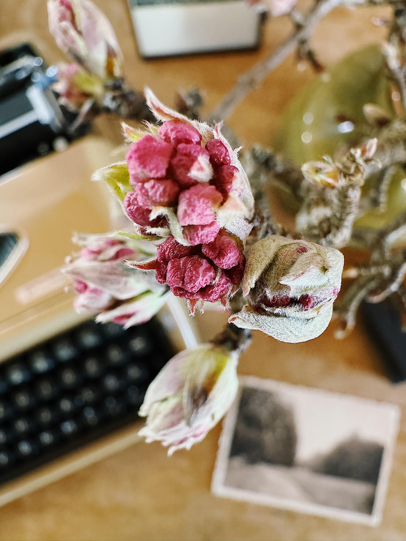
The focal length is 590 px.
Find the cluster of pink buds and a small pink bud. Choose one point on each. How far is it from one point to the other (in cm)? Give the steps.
Cluster of pink buds: pixel (186, 203), depth ≈ 10.2 cm
Small pink bud: pixel (148, 158), depth ≈ 10.2 cm
Offset in the image plane ≈ 1.0 cm
Depth offset = 10.2 - 10.2 = 0.0 cm
Straight-line distance = √(offset in the image plane² + depth offset²) = √(1.0² + 0.0²) = 1.0 cm
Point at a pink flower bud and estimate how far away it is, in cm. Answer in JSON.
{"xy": [289, 288], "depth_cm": 10.9}
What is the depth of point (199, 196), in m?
0.103
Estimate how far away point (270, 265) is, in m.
0.113
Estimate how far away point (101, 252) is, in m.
0.134
